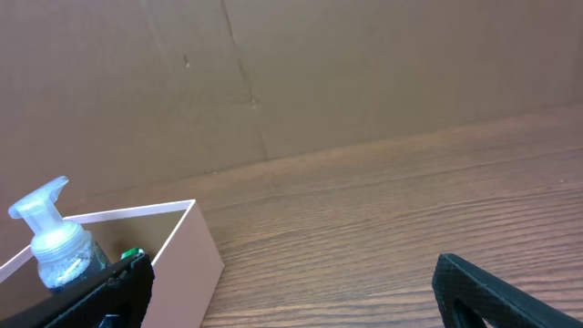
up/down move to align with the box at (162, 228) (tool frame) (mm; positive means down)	+152
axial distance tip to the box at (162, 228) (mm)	222
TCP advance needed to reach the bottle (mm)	147
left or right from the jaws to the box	left
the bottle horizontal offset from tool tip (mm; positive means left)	+213
